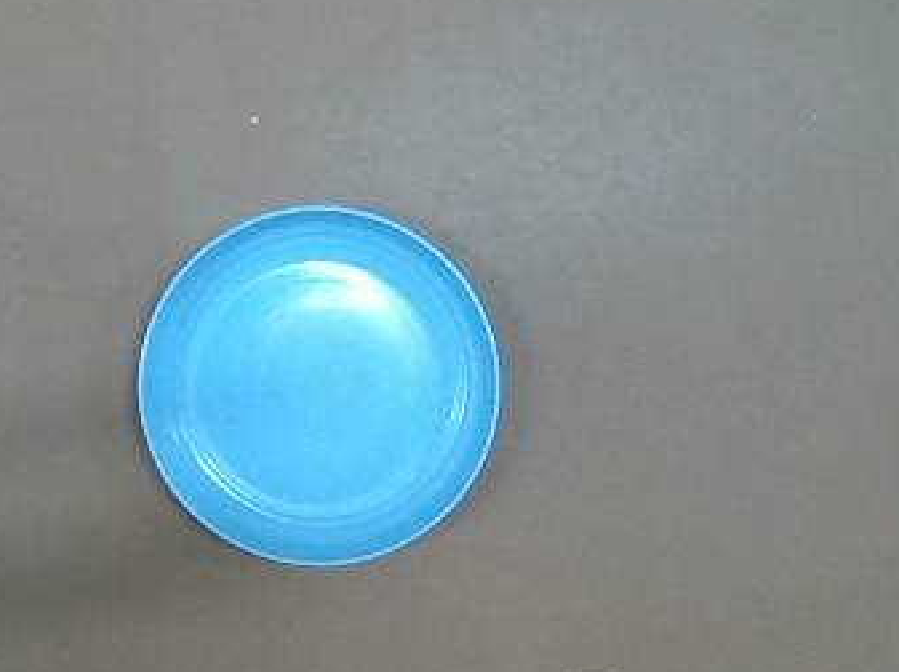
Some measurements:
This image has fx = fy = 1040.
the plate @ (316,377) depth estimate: 58.1 centimeters
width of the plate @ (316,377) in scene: 19.8 centimeters
